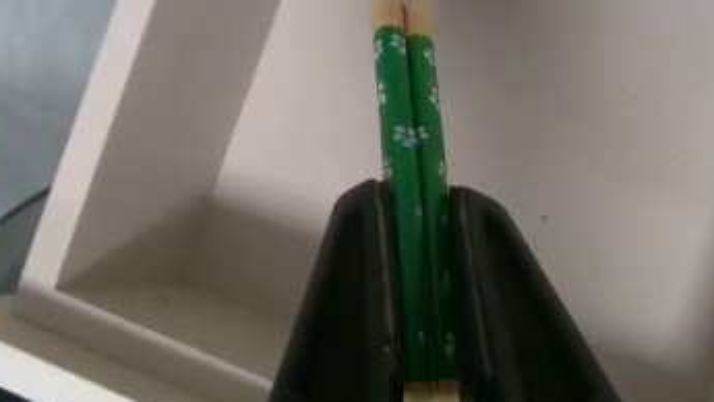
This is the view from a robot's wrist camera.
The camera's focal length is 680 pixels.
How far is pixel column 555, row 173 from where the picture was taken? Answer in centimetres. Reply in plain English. Pixel column 555, row 173 sits about 41.5 centimeters away.
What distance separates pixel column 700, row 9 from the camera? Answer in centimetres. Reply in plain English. About 40.8 centimeters.
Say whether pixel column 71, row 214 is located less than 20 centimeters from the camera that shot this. No.
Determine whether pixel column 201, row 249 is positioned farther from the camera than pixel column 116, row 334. Yes.
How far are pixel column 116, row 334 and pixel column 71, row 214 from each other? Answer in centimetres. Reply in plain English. About 5.9 centimeters apart.
